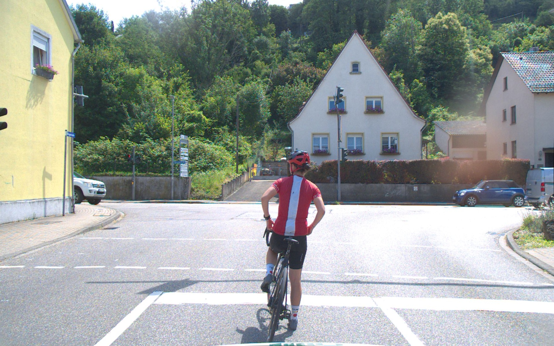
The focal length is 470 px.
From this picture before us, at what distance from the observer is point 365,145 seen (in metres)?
34.8

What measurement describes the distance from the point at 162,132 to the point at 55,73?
66.2ft

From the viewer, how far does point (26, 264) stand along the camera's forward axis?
25.8ft

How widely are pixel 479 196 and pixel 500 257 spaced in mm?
17683

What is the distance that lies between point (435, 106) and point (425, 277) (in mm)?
61311

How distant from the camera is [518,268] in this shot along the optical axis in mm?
7692

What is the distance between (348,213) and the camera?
17.4 metres

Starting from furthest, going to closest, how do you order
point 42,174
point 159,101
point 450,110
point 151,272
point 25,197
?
point 450,110
point 159,101
point 42,174
point 25,197
point 151,272

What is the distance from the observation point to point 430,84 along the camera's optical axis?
73.9m

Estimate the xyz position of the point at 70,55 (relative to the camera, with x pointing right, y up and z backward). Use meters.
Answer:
(-7.64, 3.97, -16.86)

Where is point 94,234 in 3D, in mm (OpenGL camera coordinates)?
(-4732, -1545, -11780)

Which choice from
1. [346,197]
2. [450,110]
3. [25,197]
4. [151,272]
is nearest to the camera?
[151,272]

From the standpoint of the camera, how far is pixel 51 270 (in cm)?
750

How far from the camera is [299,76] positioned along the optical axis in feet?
227

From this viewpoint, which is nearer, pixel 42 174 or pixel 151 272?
pixel 151 272

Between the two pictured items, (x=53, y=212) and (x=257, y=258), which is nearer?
(x=257, y=258)

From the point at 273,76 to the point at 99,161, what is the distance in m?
39.5

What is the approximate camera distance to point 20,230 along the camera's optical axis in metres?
11.9

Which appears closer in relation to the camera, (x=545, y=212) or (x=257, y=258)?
(x=257, y=258)

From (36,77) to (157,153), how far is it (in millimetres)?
17554

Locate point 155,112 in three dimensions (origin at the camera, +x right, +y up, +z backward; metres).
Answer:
(-9.82, 4.26, -36.31)

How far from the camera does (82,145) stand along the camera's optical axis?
38039mm

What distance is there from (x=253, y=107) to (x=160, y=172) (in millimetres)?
23831
